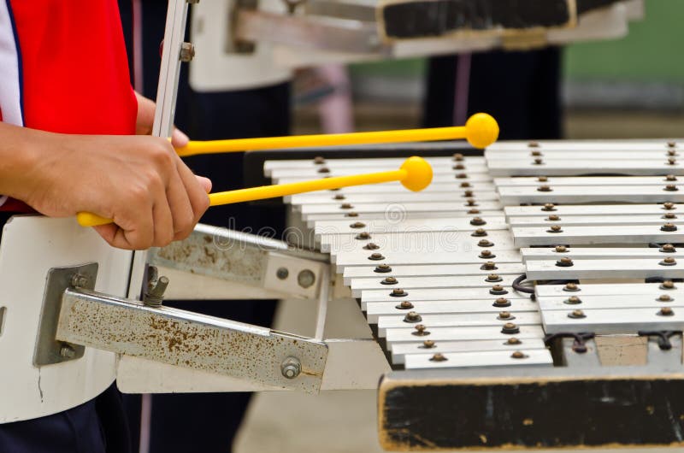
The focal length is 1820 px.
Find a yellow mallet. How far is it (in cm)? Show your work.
Position in the image: (404, 174)
Endpoints: (79, 218), (430, 169)
Apparent size = sqrt((430 - 79)^2 + (218 - 169)^2) = 354 px
Real size: about 33.4 cm
Depth = focal length * real size / apparent size = 1820 * 33.4 / 354 = 171.7 cm
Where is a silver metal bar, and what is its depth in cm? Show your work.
Position in the image: (190, 341)
Endpoints: (61, 313), (323, 369)
Apparent size = sqrt((323 - 61)^2 + (369 - 313)^2) = 268 px
Real size: about 23.8 cm
Depth = focal length * real size / apparent size = 1820 * 23.8 / 268 = 161.6 cm
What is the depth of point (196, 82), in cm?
248.7
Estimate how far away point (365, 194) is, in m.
1.850
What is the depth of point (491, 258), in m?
1.685
